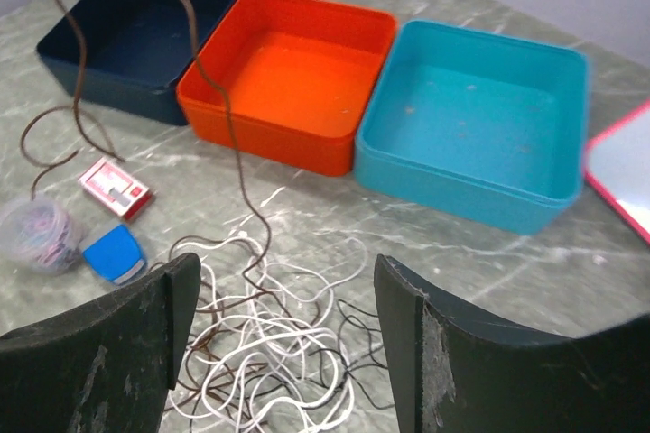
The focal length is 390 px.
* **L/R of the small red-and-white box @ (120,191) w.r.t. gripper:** left
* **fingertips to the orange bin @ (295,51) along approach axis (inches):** 14.9
